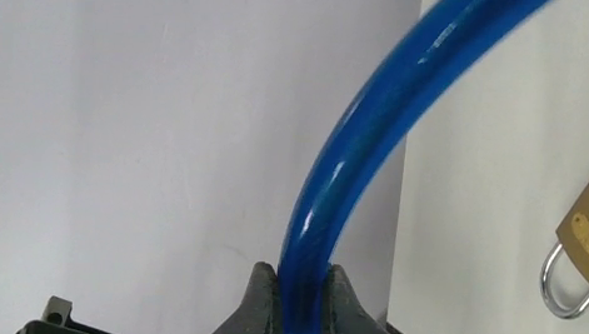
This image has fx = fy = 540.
The camera sees pixel (200, 23) at a depth of 74.9 centimeters.
Of pixel (21, 145) and pixel (335, 317), the camera is farther from pixel (21, 145).
Taking depth into account, pixel (200, 23) and pixel (21, 145) are 28.3 centimeters apart.
In terms of distance to the camera, between pixel (297, 85) and pixel (474, 113) the larger belongs to pixel (297, 85).
The z-distance from the camera to pixel (181, 193) is 74.5 centimeters.
The estimated distance from pixel (332, 207) to pixel (474, 113) is 50.3 centimeters.
From the viewpoint of this photo, pixel (332, 207) is 11.1 centimeters away.
